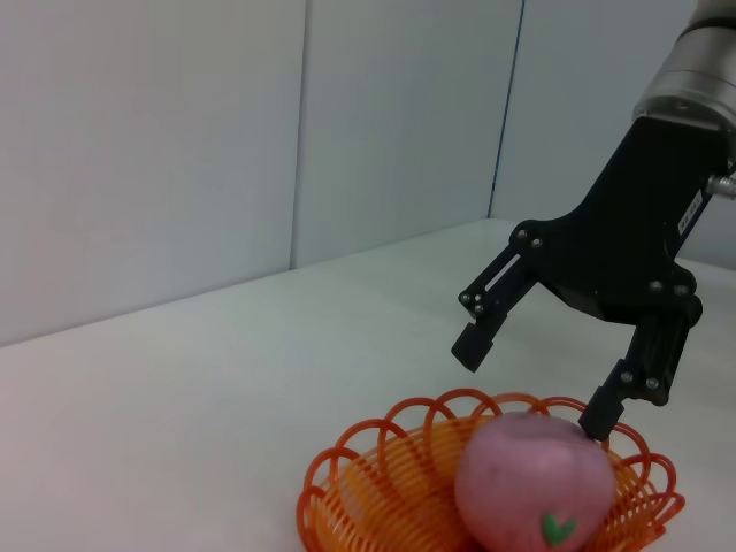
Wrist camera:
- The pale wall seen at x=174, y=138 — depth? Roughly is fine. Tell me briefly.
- Roughly 50 centimetres.
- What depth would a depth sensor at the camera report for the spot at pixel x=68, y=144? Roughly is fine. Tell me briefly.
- Depth: 44 centimetres.
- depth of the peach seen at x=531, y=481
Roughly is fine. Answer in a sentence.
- That's 26 centimetres.
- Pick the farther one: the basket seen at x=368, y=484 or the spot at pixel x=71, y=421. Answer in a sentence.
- The spot at pixel x=71, y=421, it's more distant.
